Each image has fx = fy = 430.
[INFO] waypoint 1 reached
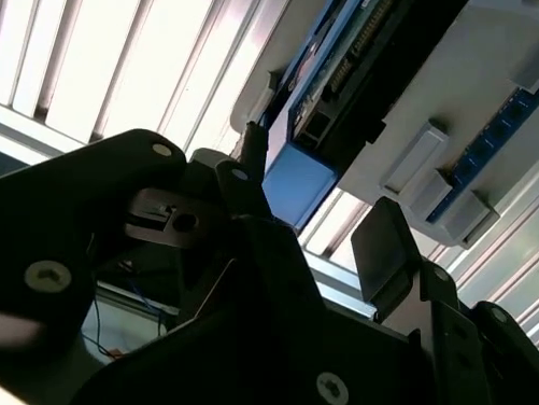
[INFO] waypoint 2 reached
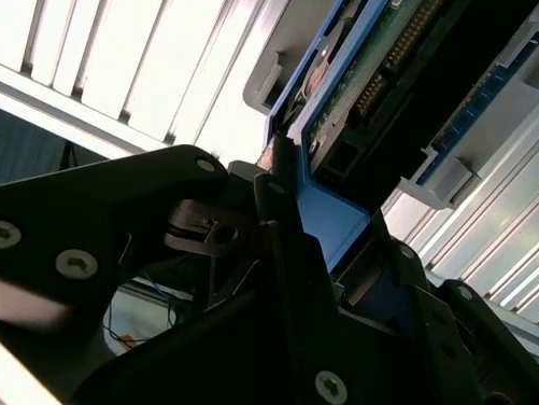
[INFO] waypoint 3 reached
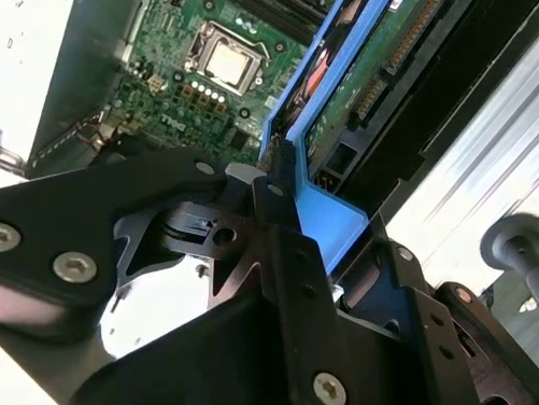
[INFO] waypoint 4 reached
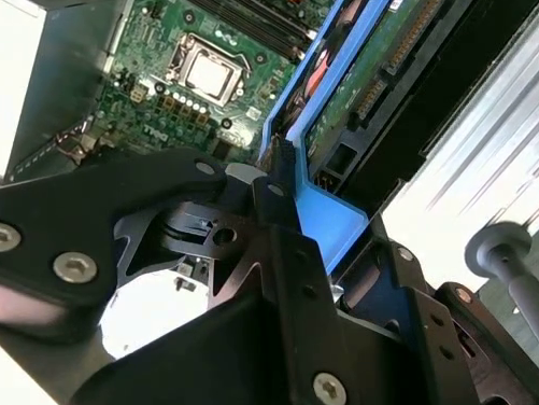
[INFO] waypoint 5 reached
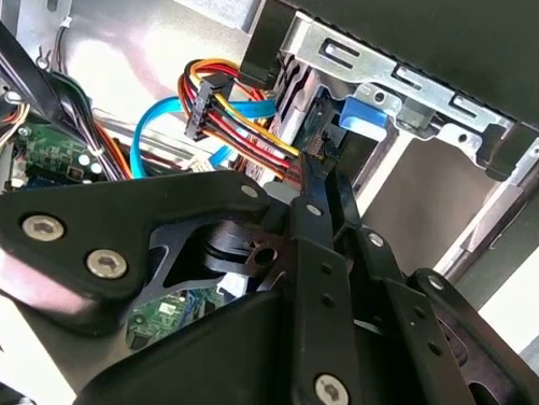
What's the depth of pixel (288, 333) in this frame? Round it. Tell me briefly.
The depth is 3 inches.
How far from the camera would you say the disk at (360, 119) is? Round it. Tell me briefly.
Roughly 6 inches from the viewpoint.
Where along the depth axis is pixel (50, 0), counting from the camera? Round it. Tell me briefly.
The depth is 9 inches.
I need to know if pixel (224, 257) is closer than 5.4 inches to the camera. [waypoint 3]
Yes.
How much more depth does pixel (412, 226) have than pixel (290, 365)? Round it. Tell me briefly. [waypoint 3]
Pixel (412, 226) is 18 inches farther back.
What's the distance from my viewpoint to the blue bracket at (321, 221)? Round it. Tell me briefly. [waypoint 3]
Maybe 5 inches.
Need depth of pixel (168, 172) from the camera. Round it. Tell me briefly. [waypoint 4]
About 4 inches.
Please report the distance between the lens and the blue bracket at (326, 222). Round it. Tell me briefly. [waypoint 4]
Maybe 5 inches.
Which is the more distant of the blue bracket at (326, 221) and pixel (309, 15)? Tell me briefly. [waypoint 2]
Pixel (309, 15), I'd say.
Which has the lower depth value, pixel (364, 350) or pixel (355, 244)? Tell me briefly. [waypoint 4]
Pixel (364, 350) is the nearer one.
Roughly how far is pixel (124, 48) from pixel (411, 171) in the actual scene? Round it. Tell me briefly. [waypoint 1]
About 8 inches, straight-line.
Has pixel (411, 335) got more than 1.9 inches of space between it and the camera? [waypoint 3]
Yes.
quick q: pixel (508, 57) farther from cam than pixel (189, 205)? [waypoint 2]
Yes.
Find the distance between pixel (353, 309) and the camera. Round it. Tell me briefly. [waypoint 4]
Roughly 5 inches from the viewpoint.
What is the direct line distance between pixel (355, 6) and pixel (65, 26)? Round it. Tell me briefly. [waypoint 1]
8 inches
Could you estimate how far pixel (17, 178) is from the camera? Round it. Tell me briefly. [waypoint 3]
Somewhere near 13 inches.
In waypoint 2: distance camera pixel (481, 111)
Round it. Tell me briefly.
It's roughly 12 inches from the lens.
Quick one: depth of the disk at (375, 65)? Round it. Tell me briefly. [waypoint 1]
That's 5 inches.
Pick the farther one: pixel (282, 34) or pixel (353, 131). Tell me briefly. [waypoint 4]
It would be pixel (282, 34).
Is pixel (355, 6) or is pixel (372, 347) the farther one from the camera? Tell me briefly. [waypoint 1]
That would be pixel (355, 6).
